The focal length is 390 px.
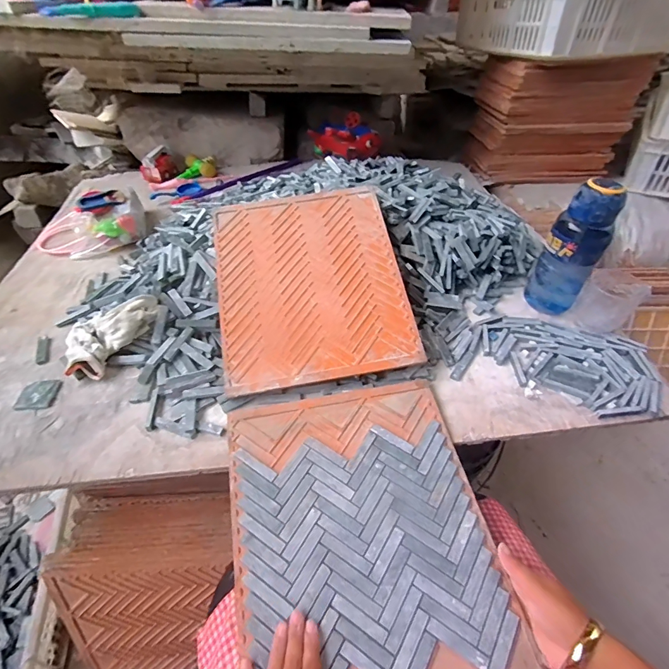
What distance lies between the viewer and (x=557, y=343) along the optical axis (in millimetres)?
633

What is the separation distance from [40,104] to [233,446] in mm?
1241

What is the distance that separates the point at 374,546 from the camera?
1.485 ft

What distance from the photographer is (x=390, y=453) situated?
51.7 cm

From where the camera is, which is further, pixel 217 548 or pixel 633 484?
pixel 633 484

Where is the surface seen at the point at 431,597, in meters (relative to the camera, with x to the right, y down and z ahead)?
(0.104, 0.281, 0.422)

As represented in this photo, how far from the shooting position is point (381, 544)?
1.490 feet

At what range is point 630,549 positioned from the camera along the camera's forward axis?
0.83 metres

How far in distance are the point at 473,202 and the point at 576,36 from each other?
1.482 ft

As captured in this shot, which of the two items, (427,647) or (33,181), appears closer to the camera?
(427,647)

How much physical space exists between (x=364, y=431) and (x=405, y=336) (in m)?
0.16

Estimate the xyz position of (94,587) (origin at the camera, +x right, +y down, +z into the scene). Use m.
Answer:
(-0.366, 0.385, 0.602)

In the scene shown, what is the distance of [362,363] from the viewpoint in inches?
22.70

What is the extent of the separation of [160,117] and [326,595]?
1.13 meters

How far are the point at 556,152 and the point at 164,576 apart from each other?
4.287 feet

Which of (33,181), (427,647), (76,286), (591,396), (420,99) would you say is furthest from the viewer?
(420,99)

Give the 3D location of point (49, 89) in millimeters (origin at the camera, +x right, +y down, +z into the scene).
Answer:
(-807, -693, 1117)

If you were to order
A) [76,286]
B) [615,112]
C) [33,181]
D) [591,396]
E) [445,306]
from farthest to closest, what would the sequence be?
[33,181] → [615,112] → [76,286] → [445,306] → [591,396]

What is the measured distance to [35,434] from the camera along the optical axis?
1.758 feet

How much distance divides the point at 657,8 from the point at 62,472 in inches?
56.56

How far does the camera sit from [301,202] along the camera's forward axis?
0.70 meters

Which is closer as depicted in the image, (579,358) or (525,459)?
(579,358)

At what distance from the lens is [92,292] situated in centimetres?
73.4
